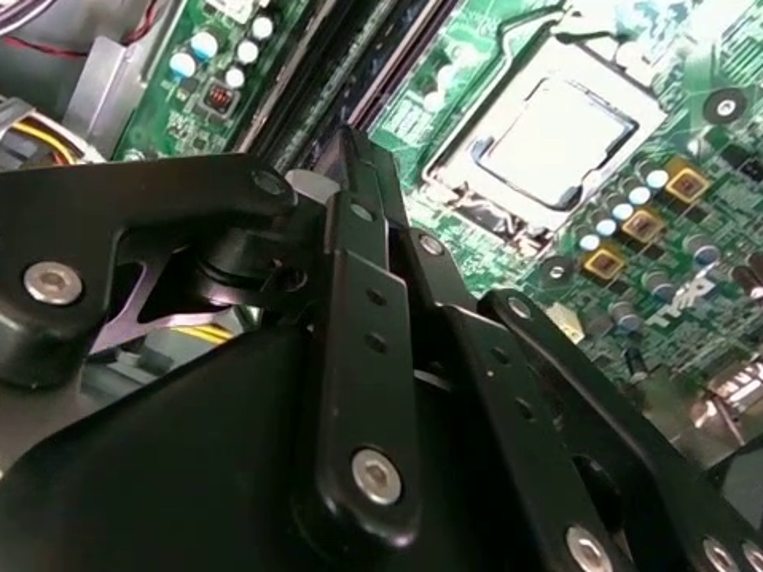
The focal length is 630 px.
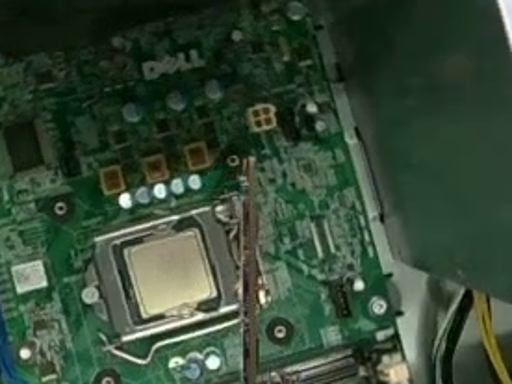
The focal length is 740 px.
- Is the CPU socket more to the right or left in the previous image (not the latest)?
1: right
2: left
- 1
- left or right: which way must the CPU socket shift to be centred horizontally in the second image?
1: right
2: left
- 1
